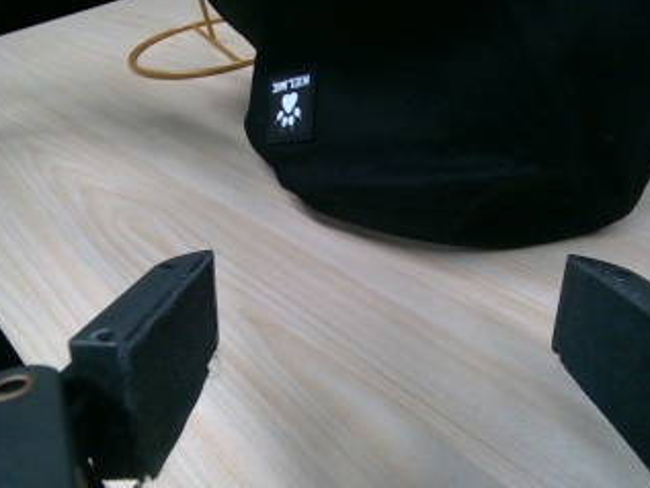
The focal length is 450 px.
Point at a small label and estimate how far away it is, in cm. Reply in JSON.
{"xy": [292, 85], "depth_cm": 18.5}
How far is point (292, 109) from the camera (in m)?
0.186
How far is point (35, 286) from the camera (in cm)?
19.9
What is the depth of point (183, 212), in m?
0.227
